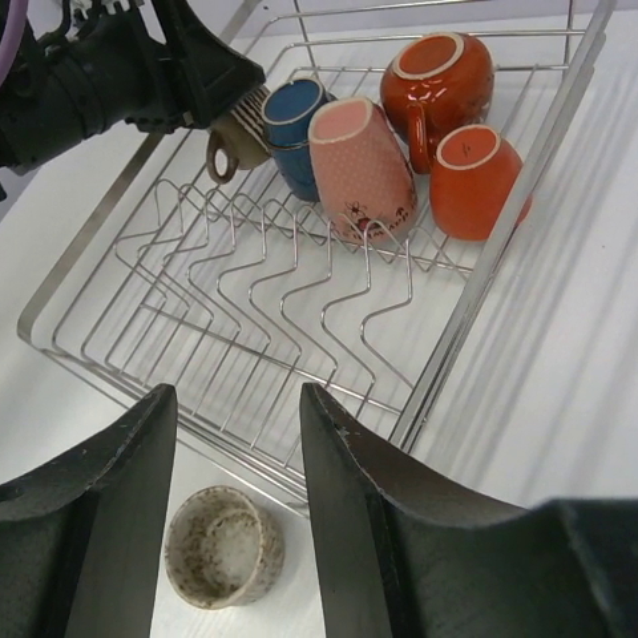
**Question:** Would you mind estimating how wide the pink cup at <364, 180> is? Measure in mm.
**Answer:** About 62 millimetres.

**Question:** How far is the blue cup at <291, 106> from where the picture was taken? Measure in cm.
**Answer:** I'd estimate 38.8 centimetres.

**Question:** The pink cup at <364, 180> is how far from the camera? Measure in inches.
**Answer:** Maybe 13.7 inches.

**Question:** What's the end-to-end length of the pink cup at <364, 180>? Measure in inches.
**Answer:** About 3.9 inches.

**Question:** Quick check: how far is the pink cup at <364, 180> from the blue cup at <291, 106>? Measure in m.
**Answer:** Around 0.090 metres, point to point.

